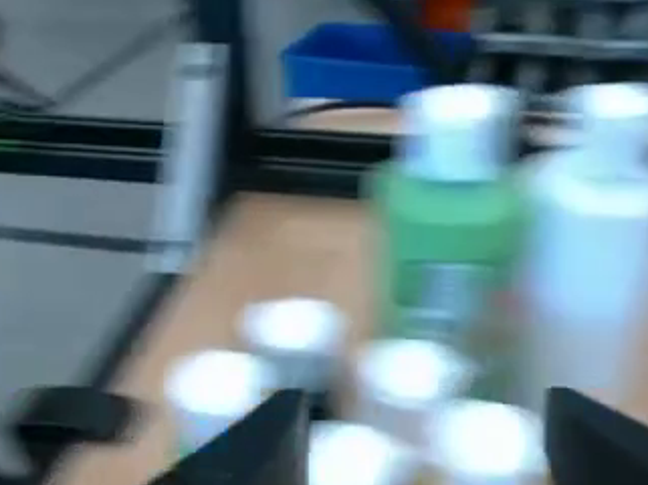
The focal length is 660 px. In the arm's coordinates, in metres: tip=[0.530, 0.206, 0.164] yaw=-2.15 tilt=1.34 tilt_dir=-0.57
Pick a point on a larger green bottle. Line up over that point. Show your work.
Larger green bottle: pixel (455, 239)
Where the gripper would land: below the picture
Error right in the picture ≈ 0.019 m
Error up in the picture ≈ 0.103 m
Picture right, in the arm's axes = (cos(yaw), sin(yaw)) = (cos(-2.15), sin(-2.15)) = (-0.547, -0.837)
Picture up, in the arm's axes = (-sin(yaw), cos(yaw)) = (0.837, -0.547)
Move = error right × picture right + error up × picture up = 0.019 × (-0.547, -0.837) + 0.103 × (0.837, -0.547) = (0.076, -0.072) m
Goal = tip + move = (0.530, 0.206) + (0.076, -0.072) = (0.606, 0.134) m
Distance to move = √(0.076² + (-0.072)²) = 0.105 m
Lined up already (within 0.02 m)? 0.105 ≥ 0.02, so no
